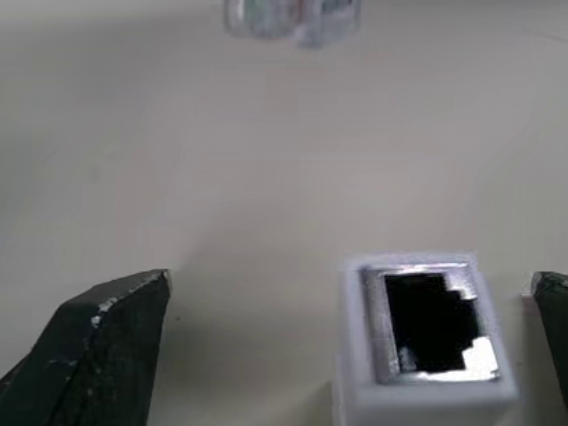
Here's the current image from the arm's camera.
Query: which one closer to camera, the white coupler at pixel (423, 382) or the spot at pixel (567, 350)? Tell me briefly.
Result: That's the white coupler at pixel (423, 382).
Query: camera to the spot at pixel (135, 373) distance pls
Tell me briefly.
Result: Looks like 8.0 cm.
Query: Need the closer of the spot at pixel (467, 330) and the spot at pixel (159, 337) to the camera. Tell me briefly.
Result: It looks like the spot at pixel (467, 330) is nearer.
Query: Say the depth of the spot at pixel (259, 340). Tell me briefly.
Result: Roughly 9.7 cm from the viewpoint.
